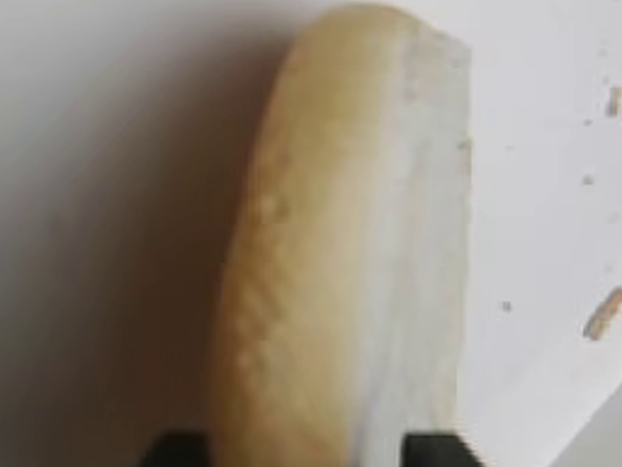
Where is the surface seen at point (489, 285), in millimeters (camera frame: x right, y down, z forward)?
(31, 9, 205)

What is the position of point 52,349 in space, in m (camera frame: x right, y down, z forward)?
(-0.031, 0.014, 0.141)

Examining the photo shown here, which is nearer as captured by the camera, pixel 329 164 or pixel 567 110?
pixel 329 164

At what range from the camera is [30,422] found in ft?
0.470

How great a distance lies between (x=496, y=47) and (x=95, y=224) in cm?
7.4

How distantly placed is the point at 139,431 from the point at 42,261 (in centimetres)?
3.2

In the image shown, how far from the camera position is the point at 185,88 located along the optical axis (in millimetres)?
141

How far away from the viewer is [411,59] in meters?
0.122

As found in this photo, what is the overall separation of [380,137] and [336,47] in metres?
0.012

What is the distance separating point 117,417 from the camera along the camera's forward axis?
153 mm

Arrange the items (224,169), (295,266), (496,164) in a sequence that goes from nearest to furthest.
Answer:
(295,266) < (224,169) < (496,164)

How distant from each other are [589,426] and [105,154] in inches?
5.94

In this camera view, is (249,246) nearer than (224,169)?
Yes

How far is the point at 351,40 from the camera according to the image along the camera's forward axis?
12.0 cm

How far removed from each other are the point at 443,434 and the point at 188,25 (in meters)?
0.056

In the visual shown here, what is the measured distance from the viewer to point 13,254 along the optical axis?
13.2 centimetres

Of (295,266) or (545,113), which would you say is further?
(545,113)

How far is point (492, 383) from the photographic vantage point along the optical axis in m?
0.218

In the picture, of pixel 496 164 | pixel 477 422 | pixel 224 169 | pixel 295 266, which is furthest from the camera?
pixel 477 422

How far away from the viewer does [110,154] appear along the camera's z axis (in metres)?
0.137

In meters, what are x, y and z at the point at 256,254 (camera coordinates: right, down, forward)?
(-0.005, 0.002, 0.108)

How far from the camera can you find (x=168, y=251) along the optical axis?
14.9cm

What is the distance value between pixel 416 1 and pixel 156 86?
0.147 ft
